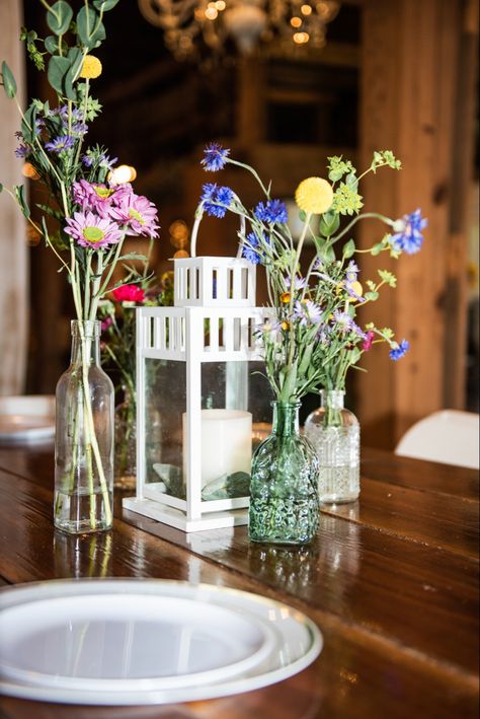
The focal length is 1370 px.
depth of the lantern metal frame
[meters] approximately 1.4m
Is the green glass bottle vase at (284, 483) in excess of 2m from the lens? (yes/no) no
Please verify whether the lens is less than 0.9m from the wildflower bouquet at (328, 277). (yes/no) no
So how far away from us is the candle inside lantern at (223, 443) in this picture, in meters? approximately 1.4m
Estimate the distance from the camera to the white lantern at (198, 397). [meters] approximately 1.4m
Checking: how far is point (292, 295) from my camera right now, in meters? approximately 1.3m
Find the distance between point (84, 570) and the camera. [meters] approximately 1.3m
